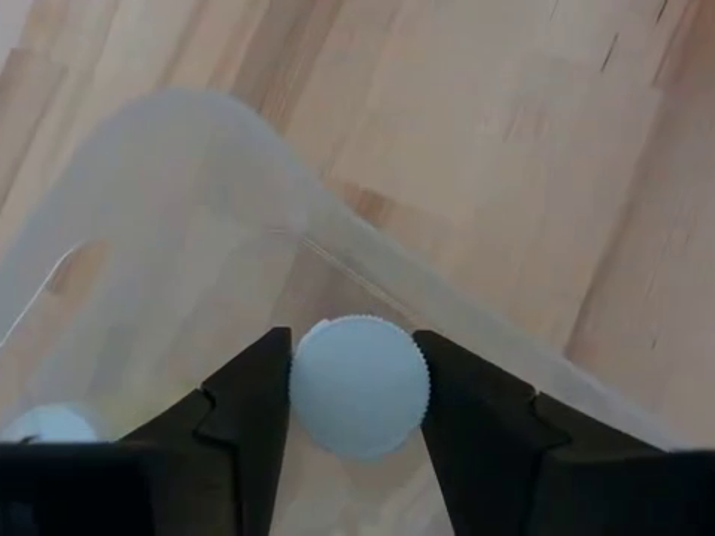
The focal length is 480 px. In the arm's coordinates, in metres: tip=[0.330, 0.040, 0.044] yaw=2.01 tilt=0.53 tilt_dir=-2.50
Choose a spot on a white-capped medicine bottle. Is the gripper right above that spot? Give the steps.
White-capped medicine bottle: pixel (355, 389)
Spot straight below the gripper: (359, 356)
Gap right in the picture ≈ 0.000 m
Gap up in the picture ≈ -0.005 m
Picture right, in the arm's axes = (cos(yaw), sin(yaw)) = (cos(2.01), sin(2.01)) = (-0.425, 0.905)
Picture up, in the arm's axes = (-sin(yaw), cos(yaw)) = (-0.905, -0.425)
Move = gap right · picture right + gap up · picture up = 0.000 · (-0.425, 0.905) + (-0.005) · (-0.905, -0.425) = (0.005, 0.002) m
Goal = tip + move = (0.330, 0.040) + (0.005, 0.002) = (0.335, 0.042) m
Length of the move = √(0.005² + 0.002²) = 0.005 m
Lined up (within 0.02 m)? 0.005 < 0.02, so yes
